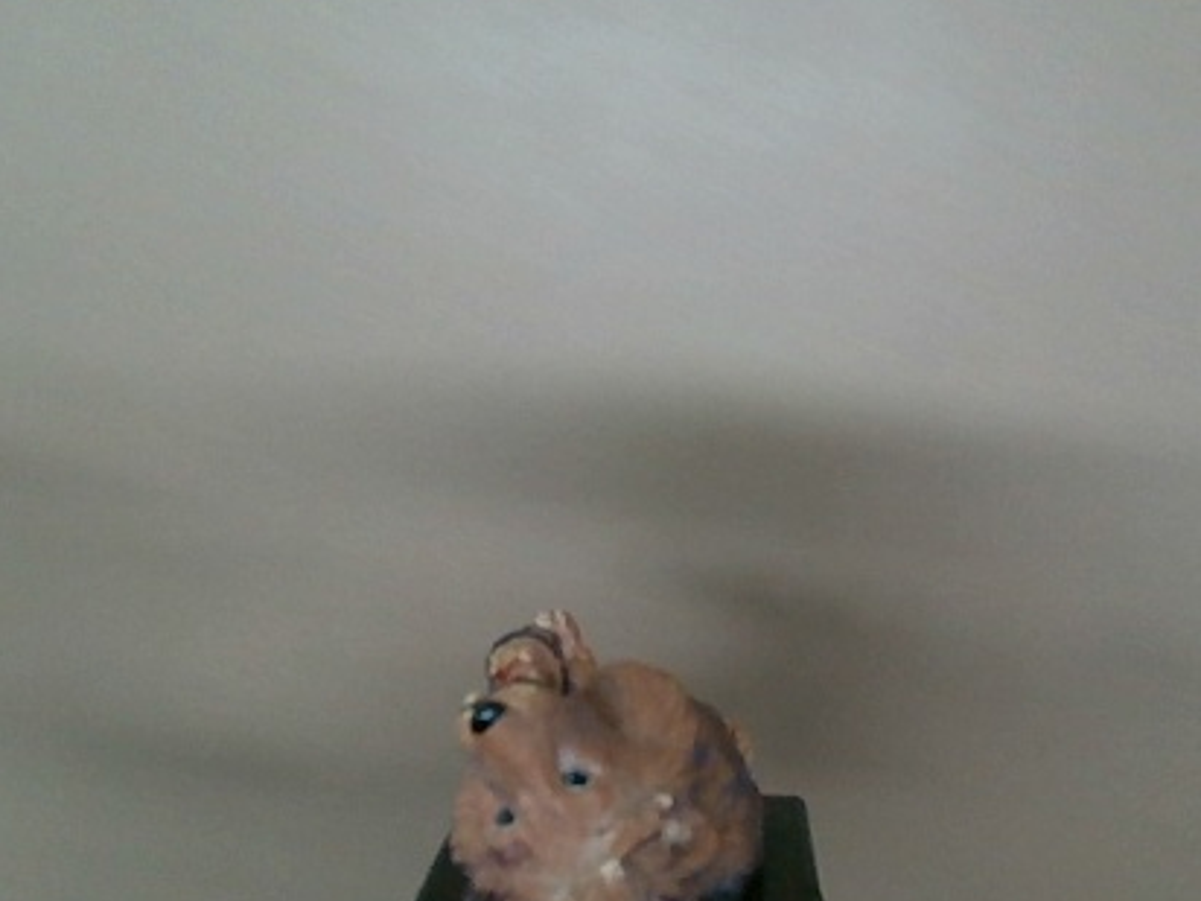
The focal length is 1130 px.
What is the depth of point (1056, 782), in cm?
31.5
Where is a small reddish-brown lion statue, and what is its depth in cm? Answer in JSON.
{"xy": [607, 849], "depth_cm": 10.8}
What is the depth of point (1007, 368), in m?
0.30
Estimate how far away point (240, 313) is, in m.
0.30
